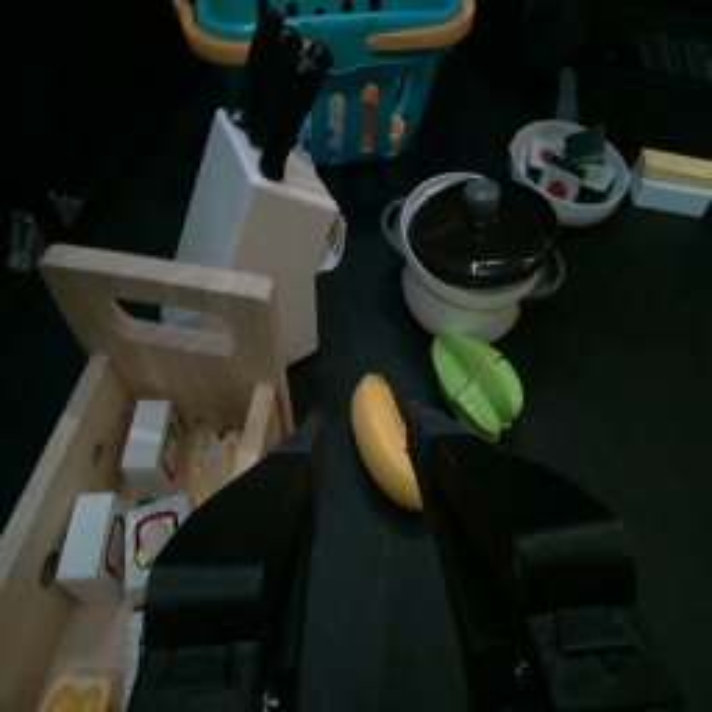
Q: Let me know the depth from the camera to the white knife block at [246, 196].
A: 23.2 centimeters
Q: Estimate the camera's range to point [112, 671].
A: 22.0 centimeters
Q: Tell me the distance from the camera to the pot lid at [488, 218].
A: 29.6 centimeters
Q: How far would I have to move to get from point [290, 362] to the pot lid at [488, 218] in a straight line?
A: 15.7 centimeters
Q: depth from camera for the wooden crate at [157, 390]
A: 26.0 centimeters
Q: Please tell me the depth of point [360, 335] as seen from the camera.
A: 33.7 centimeters
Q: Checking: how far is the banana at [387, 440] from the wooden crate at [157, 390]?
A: 14.0 centimeters
